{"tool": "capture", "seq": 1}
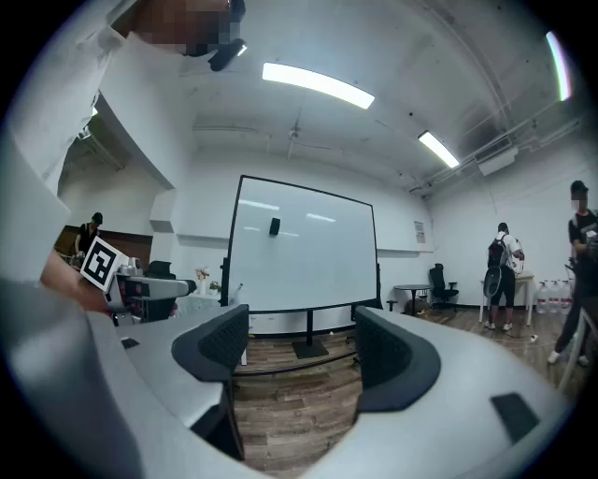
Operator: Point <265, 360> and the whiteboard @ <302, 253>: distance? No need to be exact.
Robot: ~57 in
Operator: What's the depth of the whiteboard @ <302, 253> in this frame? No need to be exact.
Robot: ~38 in
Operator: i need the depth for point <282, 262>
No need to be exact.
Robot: ~36 in
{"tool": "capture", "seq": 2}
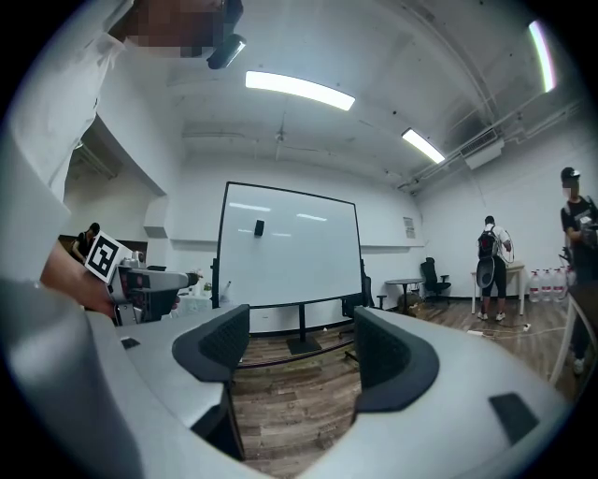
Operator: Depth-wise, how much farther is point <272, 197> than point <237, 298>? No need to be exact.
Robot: ~10 in
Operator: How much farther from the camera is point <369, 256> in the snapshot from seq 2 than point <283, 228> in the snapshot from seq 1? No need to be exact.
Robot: 69 in
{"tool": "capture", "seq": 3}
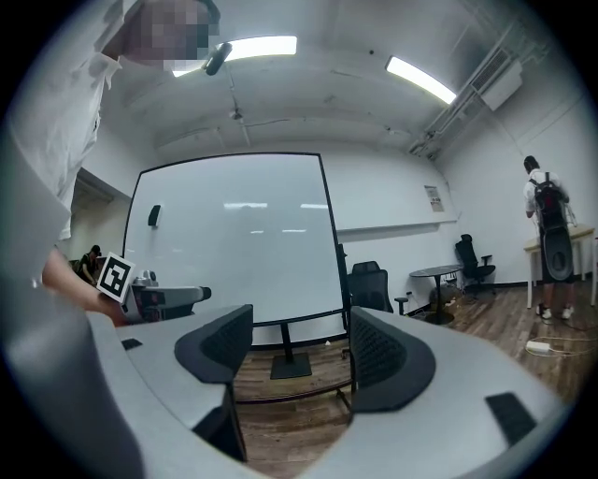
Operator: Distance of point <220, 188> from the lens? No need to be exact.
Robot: ~26 in
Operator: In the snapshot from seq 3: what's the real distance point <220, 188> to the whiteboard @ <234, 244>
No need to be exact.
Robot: ~12 in
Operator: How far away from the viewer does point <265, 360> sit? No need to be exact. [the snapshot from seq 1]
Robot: ~52 in
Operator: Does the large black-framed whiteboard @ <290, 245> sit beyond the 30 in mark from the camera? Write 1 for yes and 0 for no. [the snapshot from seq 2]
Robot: 1
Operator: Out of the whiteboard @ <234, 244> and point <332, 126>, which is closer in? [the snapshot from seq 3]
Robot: the whiteboard @ <234, 244>
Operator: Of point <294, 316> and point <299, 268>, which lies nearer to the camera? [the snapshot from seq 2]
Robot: point <299, 268>
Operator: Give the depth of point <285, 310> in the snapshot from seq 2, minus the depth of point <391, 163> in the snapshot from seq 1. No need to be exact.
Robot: -19 in
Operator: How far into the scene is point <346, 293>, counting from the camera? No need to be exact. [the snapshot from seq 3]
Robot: ~26 in
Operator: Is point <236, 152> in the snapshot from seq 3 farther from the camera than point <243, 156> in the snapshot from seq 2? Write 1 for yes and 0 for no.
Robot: 0
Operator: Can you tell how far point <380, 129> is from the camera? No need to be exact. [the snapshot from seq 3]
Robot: ~76 in
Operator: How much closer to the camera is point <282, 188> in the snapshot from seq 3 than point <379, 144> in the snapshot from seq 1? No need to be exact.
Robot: 60 in
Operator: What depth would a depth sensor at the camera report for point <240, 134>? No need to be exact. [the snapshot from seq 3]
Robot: ~72 in
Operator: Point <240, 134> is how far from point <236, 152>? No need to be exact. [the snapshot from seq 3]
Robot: ~12 in
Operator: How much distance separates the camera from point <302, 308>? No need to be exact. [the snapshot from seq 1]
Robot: ~35 in
